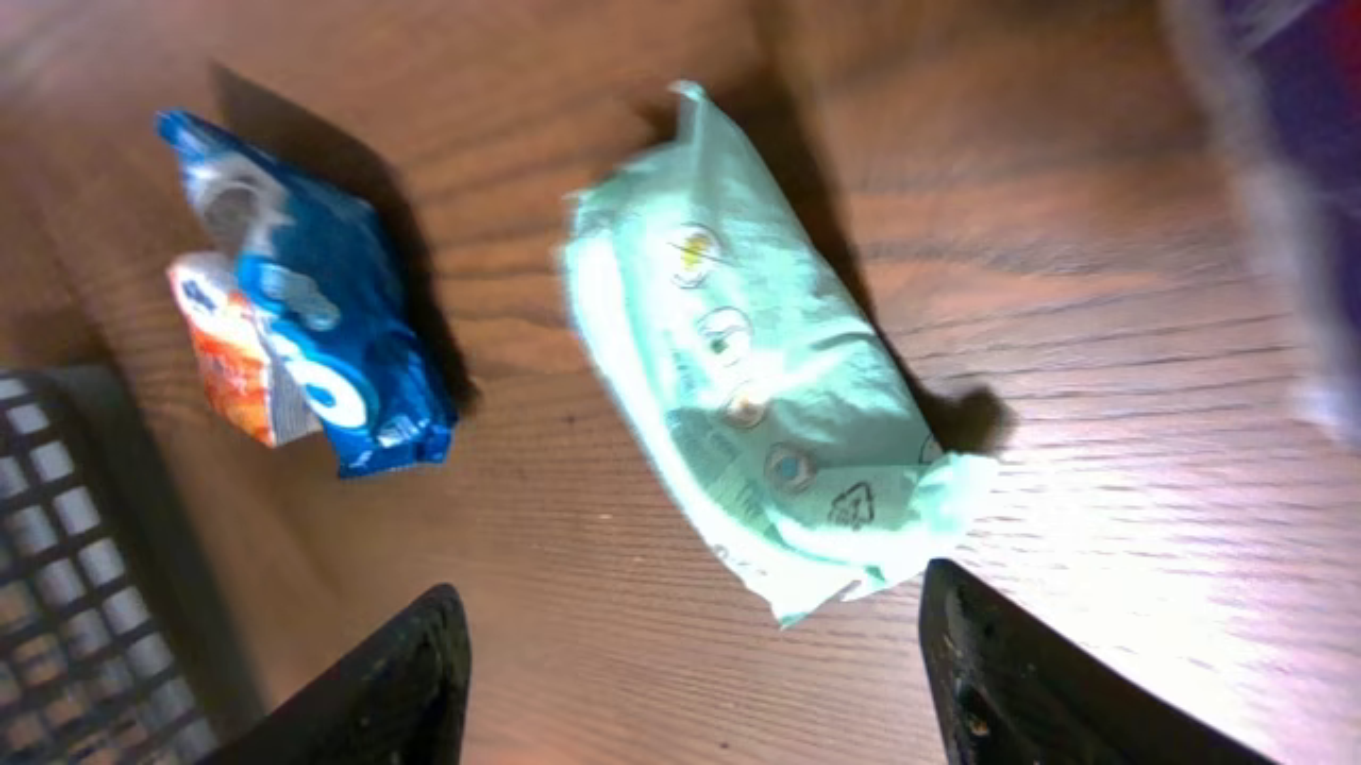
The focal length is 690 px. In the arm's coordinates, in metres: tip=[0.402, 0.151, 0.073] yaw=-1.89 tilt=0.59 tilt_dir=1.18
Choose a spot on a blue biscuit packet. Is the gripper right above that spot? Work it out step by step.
Blue biscuit packet: pixel (300, 232)
Going straight down, the gripper lands at: (855, 438)
Offset right in the picture: about -0.176 m
Offset up in the picture: about 0.029 m
Picture right, in the arm's axes = (cos(yaw), sin(yaw)) = (cos(-1.89), sin(-1.89)) = (-0.314, -0.949)
Picture up, in the arm's axes = (-sin(yaw), cos(yaw)) = (0.949, -0.314)
Move = offset right * picture right + offset up * picture up = -0.176 * (-0.314, -0.949) + 0.029 * (0.949, -0.314) = (0.083, 0.158) m
New position = tip + move = (0.402, 0.151) + (0.083, 0.158) = (0.485, 0.309) m
Length of the move = sqrt(0.083^2 + 0.158^2) = 0.178 m
Lined up (within 0.02 m)? 0.178 >= 0.02, so no
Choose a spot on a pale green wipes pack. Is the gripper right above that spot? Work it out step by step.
Pale green wipes pack: pixel (824, 498)
Going straight down, the gripper lands at: (855, 438)
Offset right in the picture: about -0.002 m
Offset up in the picture: about -0.010 m
Picture right, in the arm's axes = (cos(yaw), sin(yaw)) = (cos(-1.89), sin(-1.89)) = (-0.314, -0.949)
Picture up, in the arm's axes = (-sin(yaw), cos(yaw)) = (0.949, -0.314)
Move = offset right * picture right + offset up * picture up = -0.002 * (-0.314, -0.949) + (-0.010) * (0.949, -0.314) = (-0.009, 0.005) m
New position = tip + move = (0.402, 0.151) + (-0.009, 0.005) = (0.393, 0.156) m
Length of the move = sqrt((-0.009)^2 + 0.005^2) = 0.010 m
Lined up (within 0.02 m)? 0.010 < 0.02, so yes
